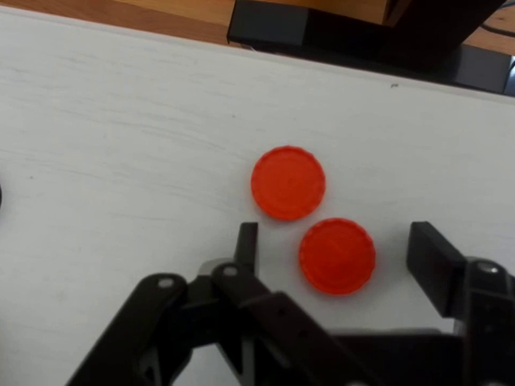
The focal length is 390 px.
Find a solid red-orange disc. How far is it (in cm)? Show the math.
Position in the image: (337, 244)
Edges: (299, 256), (375, 256)
Size in pixels = 375 - 299 = 76 px
Actual size ≈ 3.1 cm
Distance from the camera = focal length × actual size / size in pixels = 390 × 3.1 / 76 = 15.9 cm
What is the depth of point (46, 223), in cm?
16.6
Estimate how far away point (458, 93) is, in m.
0.175
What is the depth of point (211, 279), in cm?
12.1
